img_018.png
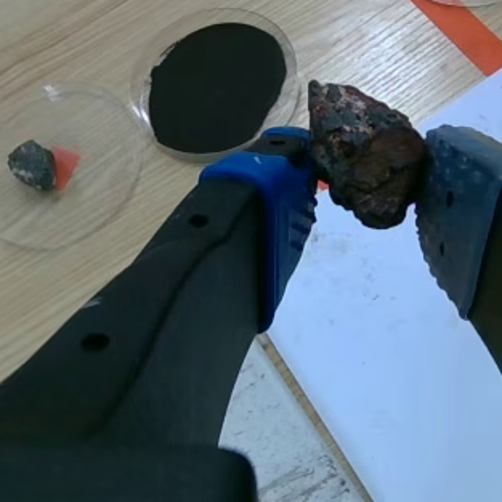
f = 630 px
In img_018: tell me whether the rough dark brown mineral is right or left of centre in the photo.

right

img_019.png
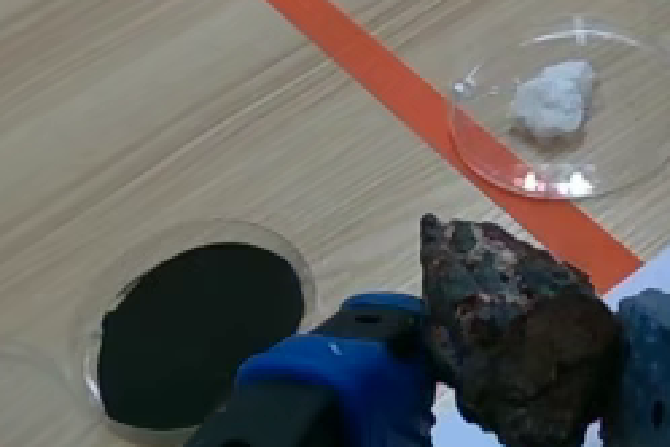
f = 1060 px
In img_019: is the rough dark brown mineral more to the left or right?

right

